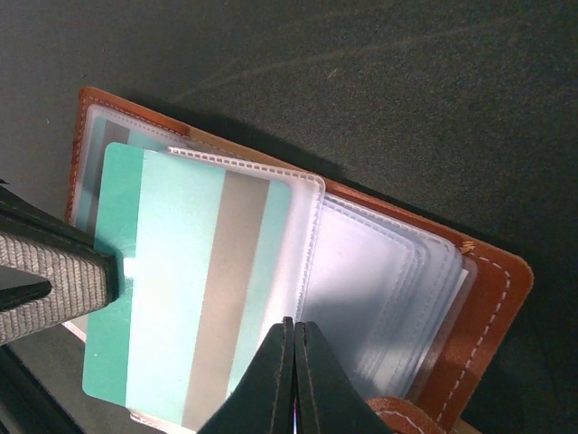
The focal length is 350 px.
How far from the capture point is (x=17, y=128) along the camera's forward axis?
0.185 metres

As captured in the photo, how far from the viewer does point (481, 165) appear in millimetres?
78

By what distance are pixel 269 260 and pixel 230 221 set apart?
0.015 meters

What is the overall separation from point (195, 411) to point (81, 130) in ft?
0.358

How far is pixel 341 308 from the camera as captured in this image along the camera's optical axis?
0.088 m

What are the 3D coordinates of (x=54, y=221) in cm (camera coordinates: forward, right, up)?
(10.6, -7.0, -0.1)

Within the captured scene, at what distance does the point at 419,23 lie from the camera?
0.082m

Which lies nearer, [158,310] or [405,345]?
[405,345]

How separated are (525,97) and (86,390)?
0.500 feet

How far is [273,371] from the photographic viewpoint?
2.68 inches

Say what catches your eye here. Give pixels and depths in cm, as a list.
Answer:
- teal card (181, 271): 10.3 cm
- leather (488, 307): 7.6 cm

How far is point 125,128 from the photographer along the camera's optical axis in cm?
12.1

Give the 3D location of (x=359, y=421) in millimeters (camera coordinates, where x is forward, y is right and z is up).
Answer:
(52, 11, -30)

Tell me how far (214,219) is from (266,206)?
0.016m

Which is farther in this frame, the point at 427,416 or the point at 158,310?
the point at 158,310

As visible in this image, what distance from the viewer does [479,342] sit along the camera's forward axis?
7.7 cm

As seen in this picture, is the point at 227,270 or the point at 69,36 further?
the point at 69,36

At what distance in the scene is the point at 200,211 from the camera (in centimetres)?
9.8
